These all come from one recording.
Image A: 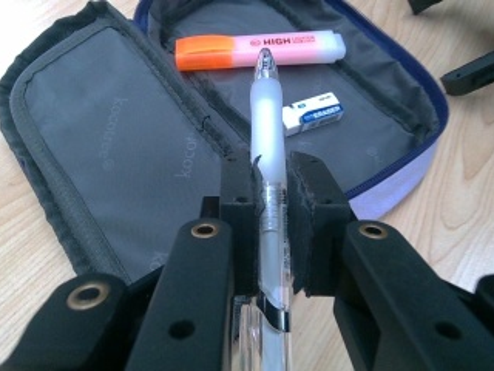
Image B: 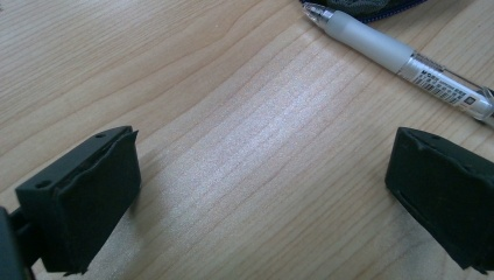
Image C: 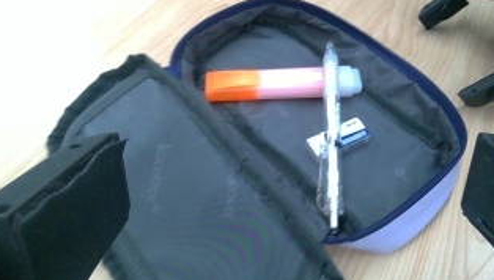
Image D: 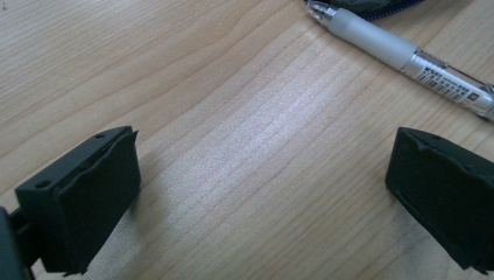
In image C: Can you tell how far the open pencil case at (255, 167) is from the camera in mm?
approx. 209 millimetres
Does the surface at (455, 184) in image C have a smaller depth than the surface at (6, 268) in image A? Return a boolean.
false
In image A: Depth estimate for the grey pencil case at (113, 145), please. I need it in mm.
approx. 191 millimetres
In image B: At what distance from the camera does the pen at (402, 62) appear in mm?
approx. 111 millimetres
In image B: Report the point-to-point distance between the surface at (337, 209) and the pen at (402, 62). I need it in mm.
approx. 72 millimetres
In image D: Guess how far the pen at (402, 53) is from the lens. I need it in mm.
approx. 112 millimetres
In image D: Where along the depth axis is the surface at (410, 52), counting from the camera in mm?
approx. 111 millimetres
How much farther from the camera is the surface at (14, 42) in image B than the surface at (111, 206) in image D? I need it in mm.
52 millimetres
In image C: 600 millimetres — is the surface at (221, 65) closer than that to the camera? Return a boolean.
true
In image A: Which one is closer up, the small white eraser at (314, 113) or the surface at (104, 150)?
the surface at (104, 150)
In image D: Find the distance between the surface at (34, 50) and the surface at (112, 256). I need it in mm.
approx. 105 millimetres
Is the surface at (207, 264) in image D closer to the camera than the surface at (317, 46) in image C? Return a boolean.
true
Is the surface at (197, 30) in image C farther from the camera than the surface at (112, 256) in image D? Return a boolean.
true
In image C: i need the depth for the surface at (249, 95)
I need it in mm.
approx. 259 millimetres
